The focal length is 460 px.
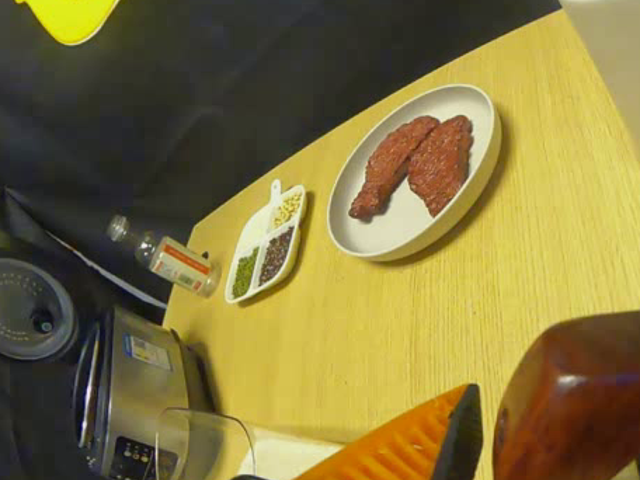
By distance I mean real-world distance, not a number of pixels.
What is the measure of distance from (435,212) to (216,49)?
521mm

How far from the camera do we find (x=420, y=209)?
388 millimetres

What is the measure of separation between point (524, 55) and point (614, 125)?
0.619 feet

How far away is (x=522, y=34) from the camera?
1.412ft

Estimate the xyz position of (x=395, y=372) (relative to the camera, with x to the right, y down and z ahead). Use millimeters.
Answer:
(49, 112, 327)

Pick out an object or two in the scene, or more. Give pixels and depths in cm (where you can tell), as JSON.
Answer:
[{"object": "dark wooden spoon", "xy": [605, 392], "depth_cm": 6.0}, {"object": "little bottle", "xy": [177, 263], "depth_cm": 67.7}, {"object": "open cooker", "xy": [128, 385]}]

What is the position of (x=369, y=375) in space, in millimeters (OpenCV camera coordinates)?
(32, 121, 349)

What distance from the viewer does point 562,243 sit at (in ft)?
0.84

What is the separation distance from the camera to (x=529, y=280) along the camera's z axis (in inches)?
10.46

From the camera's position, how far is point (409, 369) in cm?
31.7

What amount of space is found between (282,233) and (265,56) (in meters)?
0.31

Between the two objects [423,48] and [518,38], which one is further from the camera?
[423,48]

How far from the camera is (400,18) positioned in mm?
558

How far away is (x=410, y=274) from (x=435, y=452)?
269 mm

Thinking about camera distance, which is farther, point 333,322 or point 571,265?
point 333,322

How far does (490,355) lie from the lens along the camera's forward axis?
0.863 ft

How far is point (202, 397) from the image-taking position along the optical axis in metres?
0.55

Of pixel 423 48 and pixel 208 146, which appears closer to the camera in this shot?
pixel 423 48
